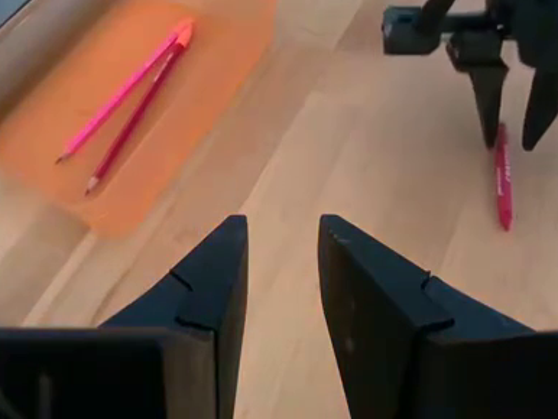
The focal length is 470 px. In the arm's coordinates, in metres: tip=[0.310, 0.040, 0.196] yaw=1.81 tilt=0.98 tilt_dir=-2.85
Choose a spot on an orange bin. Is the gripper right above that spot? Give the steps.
Orange bin: pixel (19, 98)
Spot straight below the gripper: (286, 399)
Offset right in the image: about -0.230 m
Offset up in the image: about 0.251 m
Image right, in the arm's axes = (cos(yaw), sin(yaw)) = (cos(1.81), sin(1.81)) = (-0.237, 0.972)
Image up, in the arm's axes = (-sin(yaw), cos(yaw)) = (-0.972, -0.237)
Move = offset right * image right + offset up * image up = -0.230 * (-0.237, 0.972) + 0.251 * (-0.972, -0.237) = (-0.189, -0.283) m
New position = tip + move = (0.310, 0.040) + (-0.189, -0.283) = (0.121, -0.243) m
Distance to move = sqrt((-0.189)^2 + (-0.283)^2) = 0.340 m
Lined up (within 0.02 m)? 0.340 >= 0.02, so no
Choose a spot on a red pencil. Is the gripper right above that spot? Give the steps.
Red pencil: pixel (175, 51)
Spot straight below the gripper: (286, 399)
Offset right in the image: about -0.086 m
Offset up in the image: about 0.292 m
Image right, in the arm's axes = (cos(yaw), sin(yaw)) = (cos(1.81), sin(1.81)) = (-0.237, 0.972)
Image up, in the arm's axes = (-sin(yaw), cos(yaw)) = (-0.972, -0.237)
Move = offset right * image right + offset up * image up = -0.086 * (-0.237, 0.972) + 0.292 * (-0.972, -0.237) = (-0.263, -0.153) m
New position = tip + move = (0.310, 0.040) + (-0.263, -0.153) = (0.047, -0.113) m
Distance to move = sqrt((-0.263)^2 + (-0.153)^2) = 0.304 m
Lined up (within 0.02 m)? 0.304 >= 0.02, so no
